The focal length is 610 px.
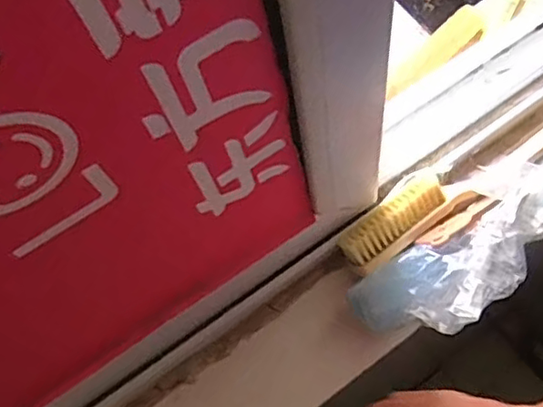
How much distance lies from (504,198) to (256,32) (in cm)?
31.7

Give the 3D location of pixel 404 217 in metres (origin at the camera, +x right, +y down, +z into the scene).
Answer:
(0.110, 0.011, 0.489)

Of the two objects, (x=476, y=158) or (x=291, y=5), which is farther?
(x=476, y=158)

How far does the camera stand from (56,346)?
0.46m

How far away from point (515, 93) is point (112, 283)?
1.311ft

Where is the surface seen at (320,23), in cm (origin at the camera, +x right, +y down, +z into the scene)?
(2.3, -8.2, 27.5)

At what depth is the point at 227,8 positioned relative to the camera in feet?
0.80

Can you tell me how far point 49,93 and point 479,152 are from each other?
16.21 inches

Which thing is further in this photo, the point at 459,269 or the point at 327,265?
the point at 327,265

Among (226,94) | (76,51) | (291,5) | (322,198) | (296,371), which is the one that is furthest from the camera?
(296,371)

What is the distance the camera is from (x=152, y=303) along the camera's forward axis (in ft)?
1.54

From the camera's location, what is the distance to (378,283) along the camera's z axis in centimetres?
46.4

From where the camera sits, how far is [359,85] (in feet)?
1.14

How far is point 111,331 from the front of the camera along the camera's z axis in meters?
0.47

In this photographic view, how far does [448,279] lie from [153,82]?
28.1cm

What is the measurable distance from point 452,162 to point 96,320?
314 millimetres

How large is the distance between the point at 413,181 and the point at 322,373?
176 mm

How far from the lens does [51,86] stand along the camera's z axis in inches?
8.83

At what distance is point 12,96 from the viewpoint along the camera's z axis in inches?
8.60

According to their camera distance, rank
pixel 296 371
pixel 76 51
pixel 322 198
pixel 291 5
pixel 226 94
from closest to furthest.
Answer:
pixel 76 51, pixel 291 5, pixel 226 94, pixel 322 198, pixel 296 371

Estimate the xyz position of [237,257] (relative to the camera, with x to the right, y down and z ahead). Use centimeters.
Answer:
(-2.4, 4.0, 47.0)

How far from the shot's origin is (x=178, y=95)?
26.8cm

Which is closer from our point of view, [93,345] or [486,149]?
[93,345]
